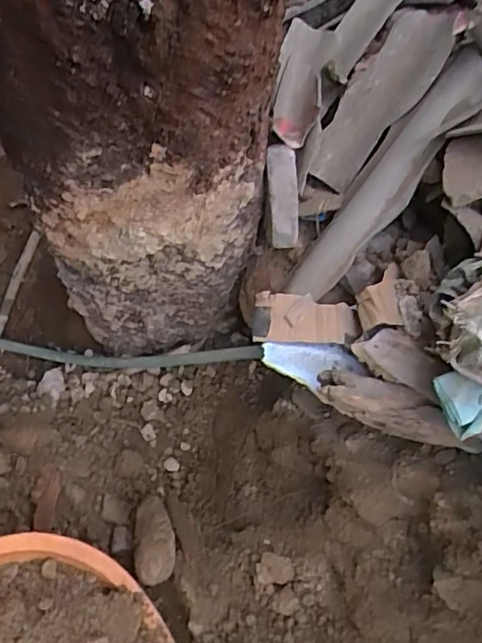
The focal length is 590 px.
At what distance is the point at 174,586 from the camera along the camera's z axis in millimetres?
859

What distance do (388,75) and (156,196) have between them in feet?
1.109

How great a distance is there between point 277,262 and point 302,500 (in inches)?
12.88

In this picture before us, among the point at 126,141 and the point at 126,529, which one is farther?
the point at 126,529

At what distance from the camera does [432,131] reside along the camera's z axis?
0.706 metres

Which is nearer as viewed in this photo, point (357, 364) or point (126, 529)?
point (357, 364)

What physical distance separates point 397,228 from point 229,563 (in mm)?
513

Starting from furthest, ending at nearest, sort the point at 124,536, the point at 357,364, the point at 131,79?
the point at 124,536 > the point at 357,364 > the point at 131,79

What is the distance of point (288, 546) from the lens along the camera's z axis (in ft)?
2.622

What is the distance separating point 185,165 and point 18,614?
24.37 inches

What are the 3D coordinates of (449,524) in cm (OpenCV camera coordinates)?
(21.5, 21.0, 61.8)

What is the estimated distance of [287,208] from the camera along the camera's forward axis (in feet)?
2.465

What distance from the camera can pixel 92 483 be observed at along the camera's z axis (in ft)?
3.187

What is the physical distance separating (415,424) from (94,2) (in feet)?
1.563

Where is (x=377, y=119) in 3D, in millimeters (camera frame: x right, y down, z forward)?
(177, -262, 766)

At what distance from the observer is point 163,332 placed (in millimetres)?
935

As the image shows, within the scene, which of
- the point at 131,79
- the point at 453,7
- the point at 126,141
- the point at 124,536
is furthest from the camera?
the point at 124,536

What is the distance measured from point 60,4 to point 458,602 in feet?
2.176

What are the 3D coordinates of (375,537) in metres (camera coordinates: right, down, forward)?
(0.160, 0.257, 0.709)

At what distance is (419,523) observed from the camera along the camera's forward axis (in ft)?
2.165

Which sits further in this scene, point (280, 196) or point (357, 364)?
point (280, 196)

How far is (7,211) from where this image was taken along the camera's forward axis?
4.004 ft

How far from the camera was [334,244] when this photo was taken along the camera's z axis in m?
0.733
